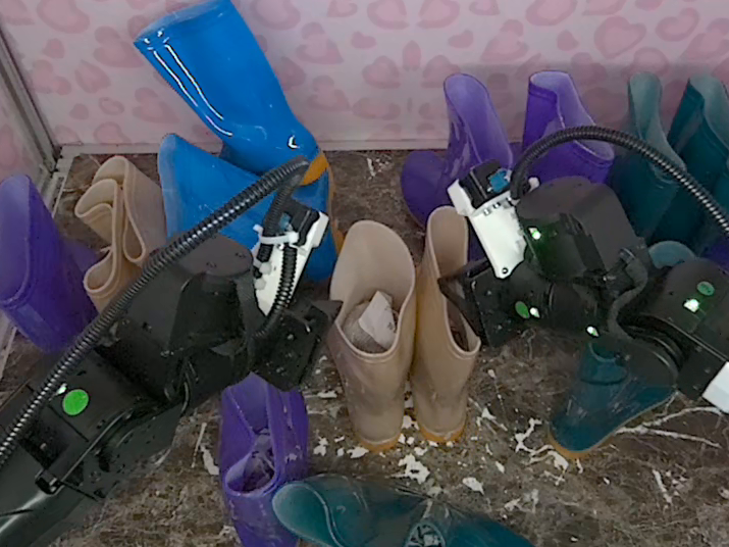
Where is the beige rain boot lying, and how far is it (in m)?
(372, 303), 0.811 m
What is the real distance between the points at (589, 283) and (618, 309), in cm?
2.8
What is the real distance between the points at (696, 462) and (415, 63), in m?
0.66
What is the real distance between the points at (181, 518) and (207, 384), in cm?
43.3
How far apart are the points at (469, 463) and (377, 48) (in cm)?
59.7
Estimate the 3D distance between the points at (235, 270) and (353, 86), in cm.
73.7
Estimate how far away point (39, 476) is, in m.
0.43
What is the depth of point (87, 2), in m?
1.06
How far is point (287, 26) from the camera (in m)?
1.10
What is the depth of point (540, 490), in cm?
88.1
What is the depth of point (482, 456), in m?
0.91
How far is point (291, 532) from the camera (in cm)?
62.1
